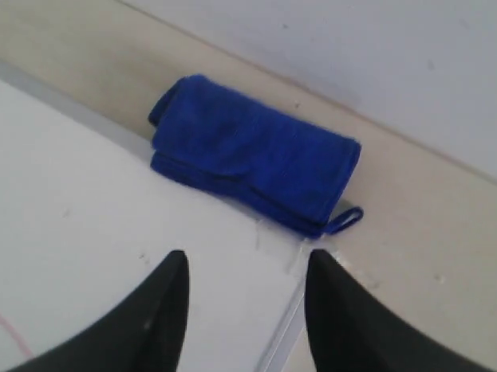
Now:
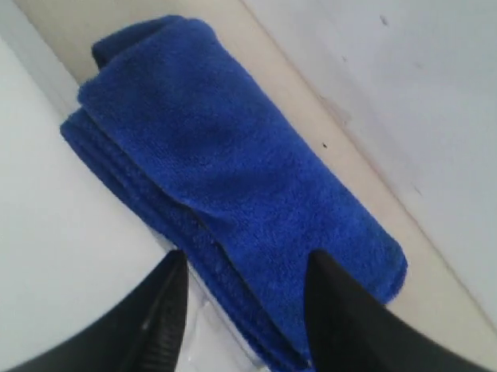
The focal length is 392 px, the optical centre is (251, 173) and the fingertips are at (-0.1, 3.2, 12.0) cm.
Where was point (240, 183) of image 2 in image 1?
[248, 148]
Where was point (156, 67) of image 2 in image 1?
[182, 112]
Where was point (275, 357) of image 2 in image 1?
[306, 229]
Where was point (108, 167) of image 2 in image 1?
[180, 174]
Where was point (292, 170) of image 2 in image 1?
[270, 128]
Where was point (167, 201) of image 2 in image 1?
[215, 177]
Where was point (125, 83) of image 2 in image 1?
[170, 128]
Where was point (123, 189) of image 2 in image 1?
[192, 181]
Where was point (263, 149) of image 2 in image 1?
[252, 125]
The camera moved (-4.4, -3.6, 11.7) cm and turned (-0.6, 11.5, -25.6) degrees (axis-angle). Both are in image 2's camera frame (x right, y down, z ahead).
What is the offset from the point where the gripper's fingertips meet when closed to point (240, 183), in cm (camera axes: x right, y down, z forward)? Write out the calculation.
Same point in image 1: (248, 148)
Lens distortion: small
Without the rotation = (248, 148) rotated by (0.6, -11.5, 25.6) degrees = (183, 127)
Disparity in x = 183 - 240 = -57 px
Pixels from centre = 183 - 251 = -68 px
Depth = (focal length · move right - pixels from centre · move ahead) / disparity = (392 · (-4.4) - (-68) · 11.7) / (-57) = (-1724.8 - (-795.6)) / (-57) = -929.2 / (-57) = 16.3 cm
Right of the camera = (x - centre x) · depth / focal length = (240 - 251) · 16.3 / 392 = -0.5 cm
Down from the camera = (y - centre y) · depth / focal length = (183 - 173) · 16.3 / 392 = 0.4 cm
From the fingertips = (right, down, depth) - fingertips = (-0.5, 0.4, 16.3) - (-0.1, 3.2, 12.0) = (-0.4, -2.8, 4.3) cm
Between the fingers? no
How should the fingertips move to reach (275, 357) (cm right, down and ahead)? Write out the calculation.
Same point in image 1: (306, 229)
Lens distortion: small
Without the rotation = (306, 229) rotated by (0.6, -11.5, 25.6) degrees = (201, 226)
Disparity in y = 226 - 357 = -131 px
Pixels from centre = 226 - 173 = 53 px
Depth = (focal length · move down - pixels from centre · move ahead) / disparity = (392 · (-3.6) - 53 · 11.7) / (-131) = (-1411.2 - 620.1) / (-131) = -2031.3 / (-131) = 15.5 cm
Right of the camera = (x - centre x) · depth / focal length = (275 - 251) · 15.5 / 392 = 0.9 cm
Down from the camera = (y - centre y) · depth / focal length = (357 - 173) · 15.5 / 392 = 7.3 cm
From the fingertips = (right, down, depth) - fingertips = (0.9, 7.3, 15.5) - (-0.1, 3.2, 12.0) = (1.0, 4.1, 3.5) cm
Between the fingers? no
